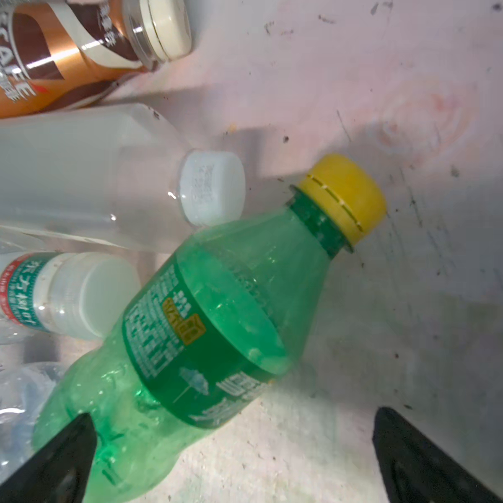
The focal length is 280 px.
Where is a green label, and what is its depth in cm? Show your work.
Pixel: (200, 378)
Edge pixels: (138, 295), (238, 412)
Size in the image = sqrt((238 - 138)^2 + (412 - 295)^2) = 154 px
Actual size: about 5.2 cm
Depth = focal length * actual size / size in the image = 280 * 5.2 / 154 = 9.5 cm
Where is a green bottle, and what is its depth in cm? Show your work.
Pixel: (209, 334)
Edge pixels: (155, 274), (273, 381)
Size in the image = sqrt((273 - 155)^2 + (381 - 274)^2) = 159 px
Actual size: about 5.3 cm
Depth = focal length * actual size / size in the image = 280 * 5.3 / 159 = 9.3 cm
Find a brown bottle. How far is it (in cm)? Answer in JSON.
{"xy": [36, 58], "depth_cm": 15.9}
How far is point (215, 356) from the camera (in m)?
0.086
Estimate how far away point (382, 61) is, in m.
0.132
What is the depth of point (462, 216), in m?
0.115
